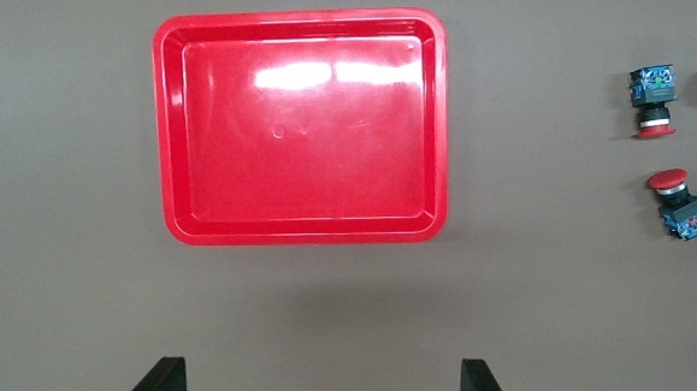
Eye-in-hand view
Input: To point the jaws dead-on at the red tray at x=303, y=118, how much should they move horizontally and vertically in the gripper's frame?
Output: Left 0.050 m and up 0.116 m.
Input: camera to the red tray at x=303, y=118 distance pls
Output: 0.555 m.
